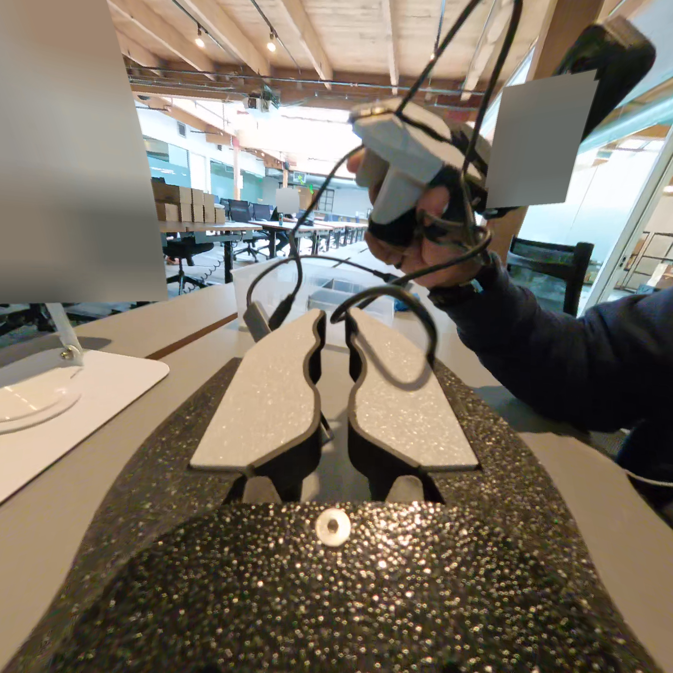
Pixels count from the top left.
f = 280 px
range to the table at x=202, y=324 = 51.7 cm
the surface at x=6, y=338 to the small grey hub at x=258, y=321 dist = 249.4 cm
more distant of the surface at x=405, y=352 / the small grey hub at x=258, y=321 = the small grey hub at x=258, y=321
far object the surface at x=272, y=294 vs the surface at x=497, y=292 = the surface at x=272, y=294
camera depth of the surface at x=6, y=338 = 175.4 cm
the surface at x=624, y=216 observed depth = 270.2 cm
the surface at x=653, y=224 depth estimate = 320.3 cm
